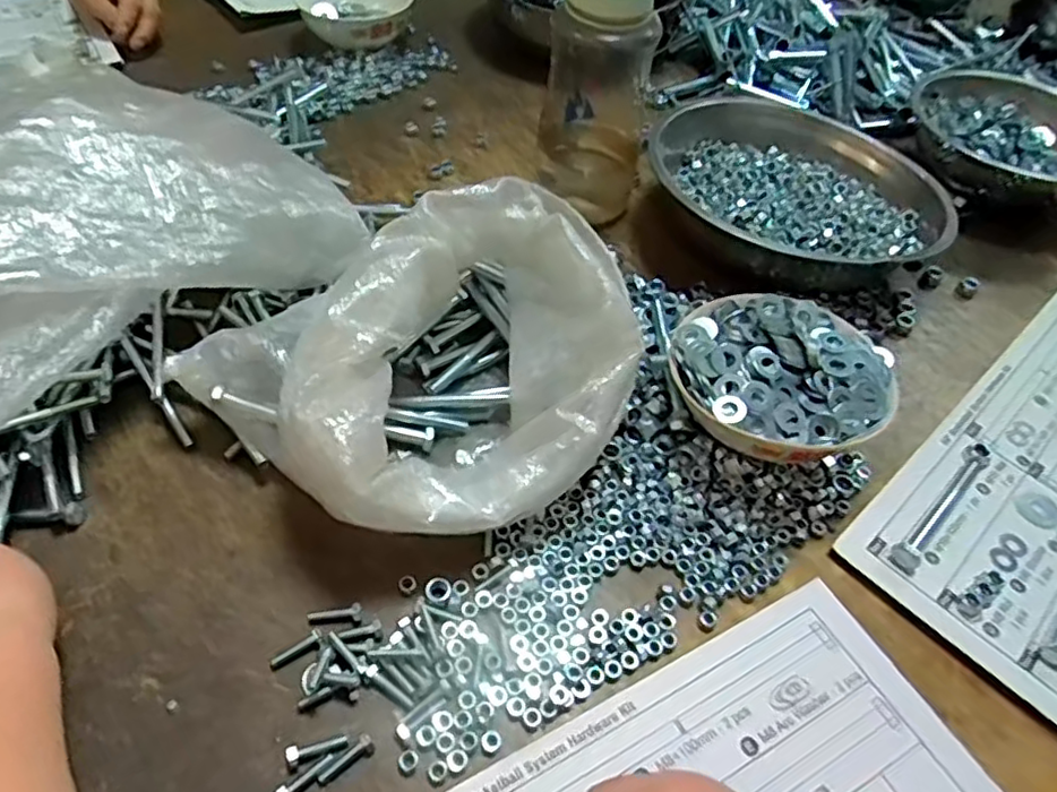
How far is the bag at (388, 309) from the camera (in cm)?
43.9
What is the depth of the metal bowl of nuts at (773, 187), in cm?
63.1
